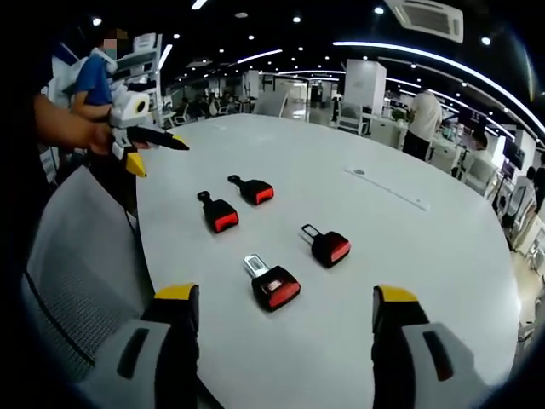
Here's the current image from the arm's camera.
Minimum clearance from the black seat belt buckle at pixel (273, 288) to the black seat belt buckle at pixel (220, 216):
0.073 m
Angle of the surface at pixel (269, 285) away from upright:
86 deg
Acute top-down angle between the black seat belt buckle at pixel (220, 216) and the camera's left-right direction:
48 deg
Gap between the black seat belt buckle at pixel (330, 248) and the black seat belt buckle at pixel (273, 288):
0.058 m
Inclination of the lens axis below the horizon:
35 deg
